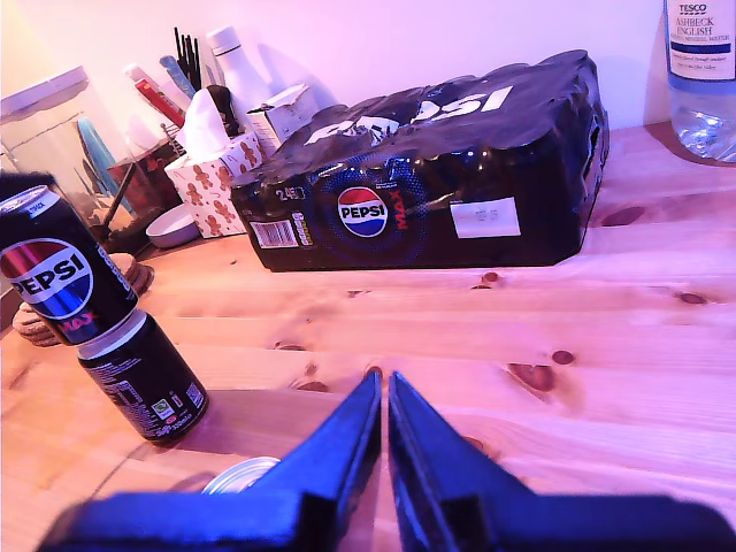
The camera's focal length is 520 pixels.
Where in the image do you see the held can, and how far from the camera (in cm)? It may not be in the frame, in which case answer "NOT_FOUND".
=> NOT_FOUND
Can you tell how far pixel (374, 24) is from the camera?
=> 70.7cm.
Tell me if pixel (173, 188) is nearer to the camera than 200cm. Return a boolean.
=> True
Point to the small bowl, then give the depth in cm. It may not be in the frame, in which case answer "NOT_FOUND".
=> (174, 225), 89.1cm
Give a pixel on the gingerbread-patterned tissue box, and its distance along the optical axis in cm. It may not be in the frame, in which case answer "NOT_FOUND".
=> (213, 173), 75.0cm
